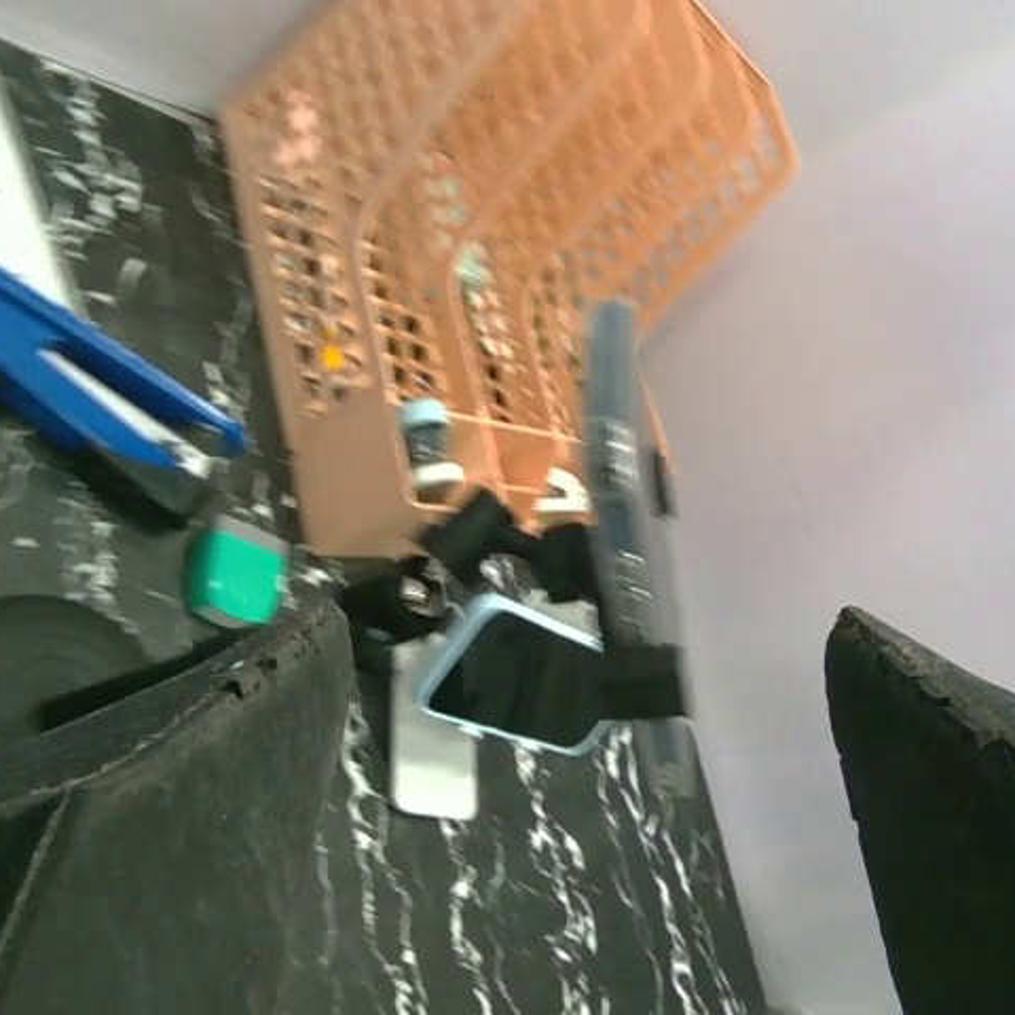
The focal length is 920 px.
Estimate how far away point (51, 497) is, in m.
0.428
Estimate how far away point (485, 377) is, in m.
0.711
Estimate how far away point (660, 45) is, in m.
0.660
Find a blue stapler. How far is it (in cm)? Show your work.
Position in the image: (89, 392)
Endpoints: (45, 436), (109, 339)
Apparent size = √((109 - 45)² + (436 - 339)²) = 116 px
Real size ≈ 5.5 cm
Depth = focal length × real size / apparent size = 920 × 5.5 / 116 = 43.6 cm
